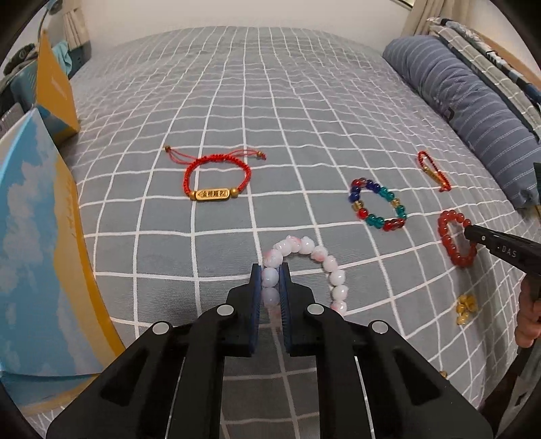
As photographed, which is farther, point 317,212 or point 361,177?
point 361,177

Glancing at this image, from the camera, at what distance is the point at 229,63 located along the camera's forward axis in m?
0.42

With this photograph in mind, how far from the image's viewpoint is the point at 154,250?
0.14 m

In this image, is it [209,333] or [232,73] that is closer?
[209,333]

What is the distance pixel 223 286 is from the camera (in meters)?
0.14

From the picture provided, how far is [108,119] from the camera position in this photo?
0.843ft

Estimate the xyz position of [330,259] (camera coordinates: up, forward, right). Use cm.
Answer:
(-2.8, 14.9, 4.6)

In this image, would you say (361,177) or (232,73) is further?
(232,73)

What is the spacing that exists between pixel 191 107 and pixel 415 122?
49.5cm

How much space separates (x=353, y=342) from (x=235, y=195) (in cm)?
14.6

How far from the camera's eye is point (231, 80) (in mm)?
355

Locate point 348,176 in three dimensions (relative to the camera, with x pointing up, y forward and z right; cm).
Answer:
(4.9, 21.0, 8.6)

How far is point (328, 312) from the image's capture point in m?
0.07

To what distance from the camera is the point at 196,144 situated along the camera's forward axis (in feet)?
0.71

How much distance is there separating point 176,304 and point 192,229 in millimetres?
61

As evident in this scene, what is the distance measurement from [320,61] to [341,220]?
636mm

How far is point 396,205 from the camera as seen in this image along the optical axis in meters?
0.19

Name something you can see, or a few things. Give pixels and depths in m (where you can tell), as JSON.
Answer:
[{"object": "blue-and-yellow box", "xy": [37, 243]}, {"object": "multicoloured bead bracelet", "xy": [377, 204]}, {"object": "gold plate", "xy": [212, 195], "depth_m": 0.174}, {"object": "grey checked bedspread", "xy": [257, 111], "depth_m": 0.275}, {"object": "striped blue pillow", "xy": [463, 98]}, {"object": "pink-and-white bead bracelet", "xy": [318, 253]}]
